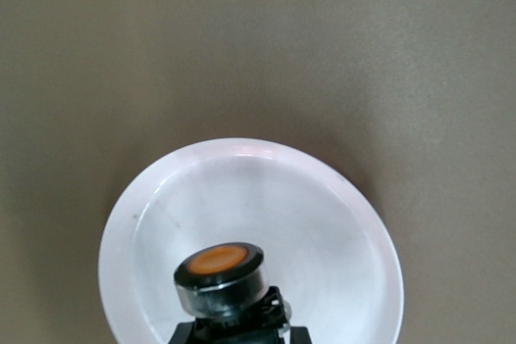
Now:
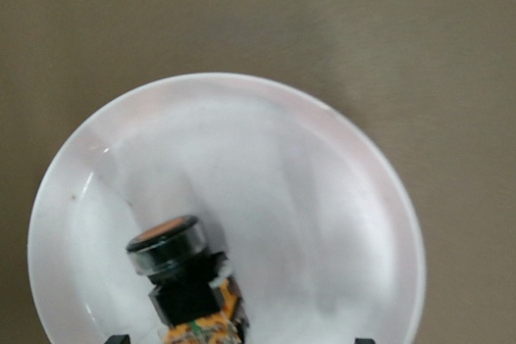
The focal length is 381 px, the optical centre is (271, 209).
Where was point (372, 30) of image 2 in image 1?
[384, 109]
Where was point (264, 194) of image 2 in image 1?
[284, 230]
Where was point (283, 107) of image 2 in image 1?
[305, 166]
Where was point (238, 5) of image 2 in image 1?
[277, 79]
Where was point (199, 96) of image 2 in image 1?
[240, 151]
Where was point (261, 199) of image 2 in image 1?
[282, 233]
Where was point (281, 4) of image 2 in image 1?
[311, 81]
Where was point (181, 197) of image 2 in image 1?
[219, 225]
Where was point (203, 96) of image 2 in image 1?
[243, 151]
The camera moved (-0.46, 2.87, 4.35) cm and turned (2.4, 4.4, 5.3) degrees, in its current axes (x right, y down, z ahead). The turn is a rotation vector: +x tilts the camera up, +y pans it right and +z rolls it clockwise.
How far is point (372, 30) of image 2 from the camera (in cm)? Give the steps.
Match in image 1: (384, 109)
Lens distortion: small
With the camera's turn undone = (384, 109) rotated by (-2.4, -4.4, -5.3) degrees = (343, 119)
Parallax in y = 119 − 30 = 89 px
Pixels from centre = 119 − 209 = -90 px
Depth = (focal length × move down − pixels from centre × move ahead) / parallax = (381 × 2.87 − (-90) × 4.35) / 89 = (1093.47 − (-391.5)) / 89 = 1484.97 / 89 = 16.7 cm
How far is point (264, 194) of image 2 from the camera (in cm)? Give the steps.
Match in image 1: (284, 230)
Lens distortion: small
With the camera's turn undone = (284, 230) rotated by (-2.4, -4.4, -5.3) degrees = (257, 246)
Parallax in y = 246 − 194 = 52 px
Pixels from centre = 246 − 209 = 37 px
Depth = (focal length × move down − pixels from centre × move ahead) / parallax = (381 × 2.87 − 37 × 4.35) / 52 = (1093.47 − 160.95) / 52 = 932.52 / 52 = 17.9 cm
